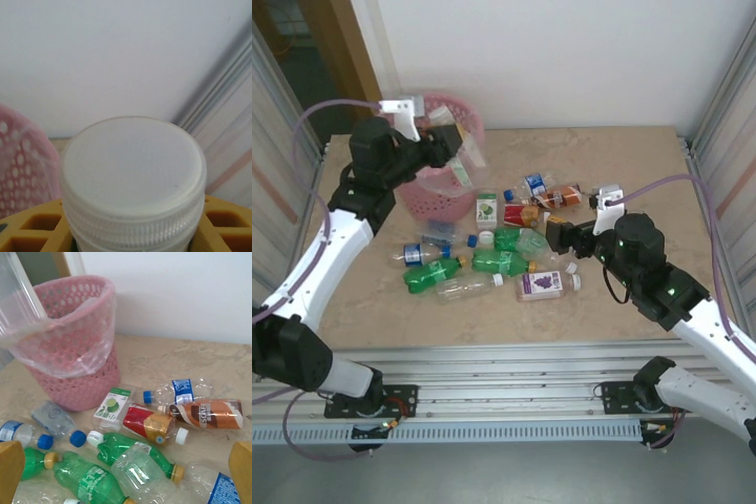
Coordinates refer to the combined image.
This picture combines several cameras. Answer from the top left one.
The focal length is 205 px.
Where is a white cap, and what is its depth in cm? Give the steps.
Location: (133, 168)
Edges: (61, 184), (205, 184)
Span in the image = 205 - 61 = 144 px
Actual span ≈ 3.9 cm
Distance = focal length · actual span / span in the image = 205 · 3.9 / 144 = 5.6 cm
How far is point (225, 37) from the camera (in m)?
0.719
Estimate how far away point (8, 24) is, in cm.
37.4
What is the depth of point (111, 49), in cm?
52.1
